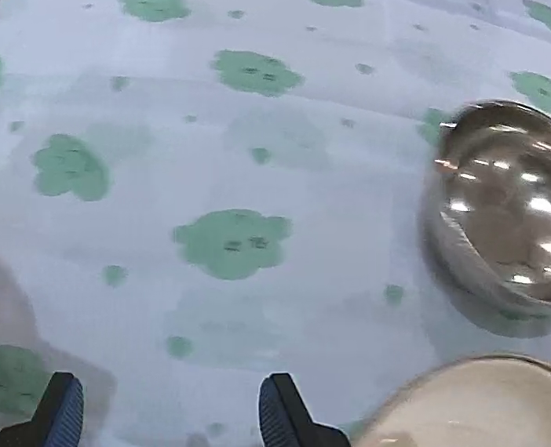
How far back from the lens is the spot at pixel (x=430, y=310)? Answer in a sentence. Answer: I'd estimate 27.4 cm.
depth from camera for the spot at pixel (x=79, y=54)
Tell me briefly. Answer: Somewhere near 35.5 cm.
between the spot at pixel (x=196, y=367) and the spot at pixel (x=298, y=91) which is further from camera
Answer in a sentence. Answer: The spot at pixel (x=298, y=91) is the more distant one.
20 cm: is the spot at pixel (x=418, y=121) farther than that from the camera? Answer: Yes
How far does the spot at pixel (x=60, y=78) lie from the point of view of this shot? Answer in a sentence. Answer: It's 34.2 cm away.
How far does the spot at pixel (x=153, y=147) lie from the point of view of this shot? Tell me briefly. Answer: 31.5 cm.
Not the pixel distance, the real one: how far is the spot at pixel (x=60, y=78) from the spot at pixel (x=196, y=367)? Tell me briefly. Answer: About 24.9 cm apart.
